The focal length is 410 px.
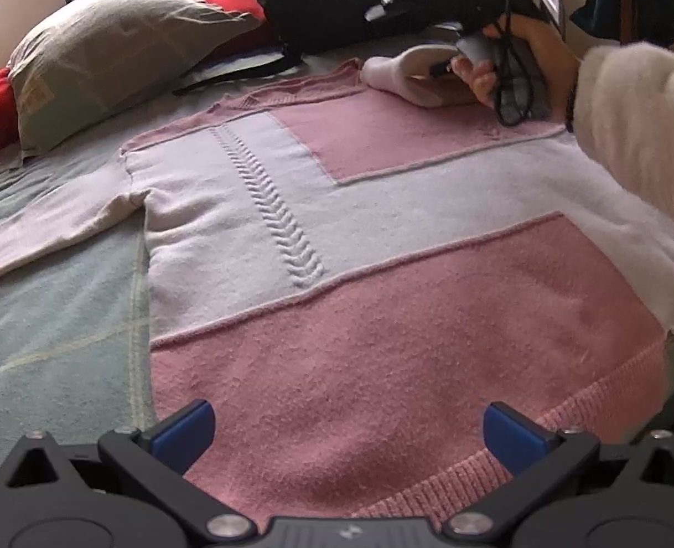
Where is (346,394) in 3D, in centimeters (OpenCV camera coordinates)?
(0.4, 5.7, 19.0)

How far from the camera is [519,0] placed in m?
0.268

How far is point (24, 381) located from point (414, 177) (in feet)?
1.062

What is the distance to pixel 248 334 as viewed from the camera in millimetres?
221

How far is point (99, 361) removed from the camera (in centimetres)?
21.6

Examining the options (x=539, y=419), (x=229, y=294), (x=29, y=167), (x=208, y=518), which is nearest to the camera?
(x=208, y=518)

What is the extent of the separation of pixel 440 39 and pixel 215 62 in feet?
1.454

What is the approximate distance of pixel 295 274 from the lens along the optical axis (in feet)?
0.823

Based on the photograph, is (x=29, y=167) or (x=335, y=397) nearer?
(x=335, y=397)

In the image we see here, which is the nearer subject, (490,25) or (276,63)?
(490,25)

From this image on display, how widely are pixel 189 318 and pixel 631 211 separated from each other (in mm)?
352

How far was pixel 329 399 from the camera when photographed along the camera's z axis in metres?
0.189

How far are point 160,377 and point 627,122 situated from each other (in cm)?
31.8

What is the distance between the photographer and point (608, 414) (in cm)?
17.8

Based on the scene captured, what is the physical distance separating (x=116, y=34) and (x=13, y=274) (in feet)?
1.601

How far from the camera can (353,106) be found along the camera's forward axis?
0.434m

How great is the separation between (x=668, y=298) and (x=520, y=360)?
14.4 centimetres

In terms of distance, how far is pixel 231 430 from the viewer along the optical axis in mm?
179

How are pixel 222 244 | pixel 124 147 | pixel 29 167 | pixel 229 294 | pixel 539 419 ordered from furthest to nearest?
1. pixel 29 167
2. pixel 124 147
3. pixel 222 244
4. pixel 229 294
5. pixel 539 419

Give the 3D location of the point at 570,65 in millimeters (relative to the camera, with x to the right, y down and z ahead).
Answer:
(182, -170, 260)

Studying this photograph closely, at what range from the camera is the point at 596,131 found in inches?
9.20

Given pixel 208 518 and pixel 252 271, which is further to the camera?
pixel 252 271

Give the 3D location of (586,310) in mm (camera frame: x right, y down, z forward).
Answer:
(152, 20, 219)
